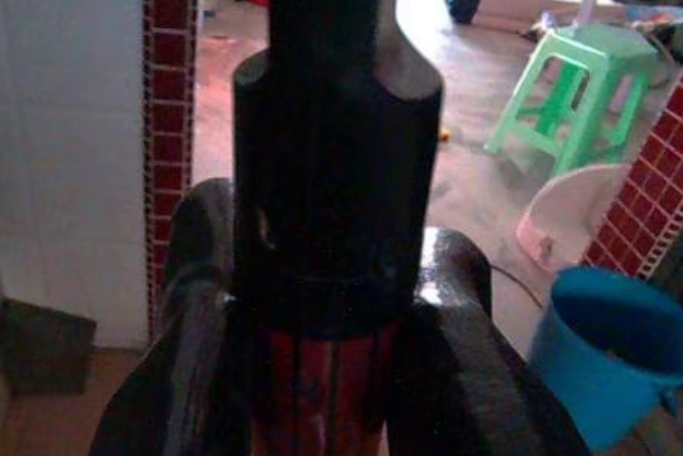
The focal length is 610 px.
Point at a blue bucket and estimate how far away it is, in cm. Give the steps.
Location: (610, 364)
Endpoints: (560, 273), (657, 403)
Size in the image = sqrt((657 - 560)^2 + (403 - 273)^2) = 162 px
True size: about 27.1 cm
Depth = focal length * true size / size in the image = 610 * 27.1 / 162 = 102.0 cm
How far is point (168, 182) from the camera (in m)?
0.95
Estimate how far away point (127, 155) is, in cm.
93.5
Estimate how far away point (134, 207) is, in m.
0.99
